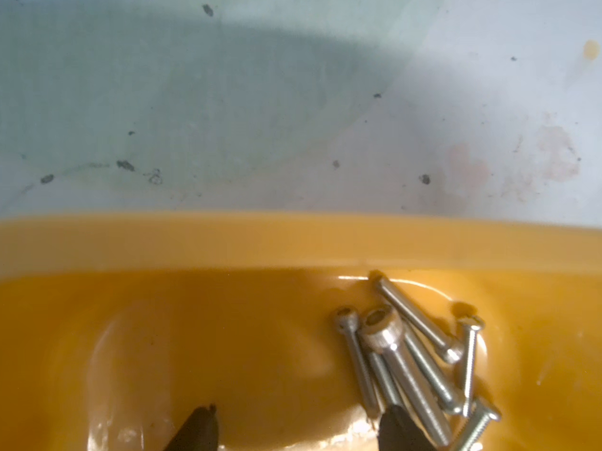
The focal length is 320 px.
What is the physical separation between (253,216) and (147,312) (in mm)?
39

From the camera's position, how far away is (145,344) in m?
0.09

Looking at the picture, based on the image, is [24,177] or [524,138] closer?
[24,177]

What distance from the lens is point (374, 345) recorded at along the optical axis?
96 millimetres

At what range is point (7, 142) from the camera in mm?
85

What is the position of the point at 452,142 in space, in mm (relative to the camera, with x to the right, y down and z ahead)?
(49, -25, 105)

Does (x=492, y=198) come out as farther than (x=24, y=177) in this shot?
Yes

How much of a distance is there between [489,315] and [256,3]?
4.48 inches

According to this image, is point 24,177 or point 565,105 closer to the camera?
point 24,177

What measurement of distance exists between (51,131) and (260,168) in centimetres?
5.7

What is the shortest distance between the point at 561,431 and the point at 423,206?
0.245 feet

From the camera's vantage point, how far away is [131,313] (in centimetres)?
9.0

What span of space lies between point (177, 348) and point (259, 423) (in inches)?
1.32

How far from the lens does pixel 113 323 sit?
8.9cm

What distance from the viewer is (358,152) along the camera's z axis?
100 mm

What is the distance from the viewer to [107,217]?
89 millimetres

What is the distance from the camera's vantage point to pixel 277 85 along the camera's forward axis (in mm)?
95

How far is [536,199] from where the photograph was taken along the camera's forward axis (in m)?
0.11

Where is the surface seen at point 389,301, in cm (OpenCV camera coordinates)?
(2.8, 2.3, 10.1)

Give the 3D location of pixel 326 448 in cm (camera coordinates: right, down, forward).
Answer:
(0.8, 6.7, 10.2)

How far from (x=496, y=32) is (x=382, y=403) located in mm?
117
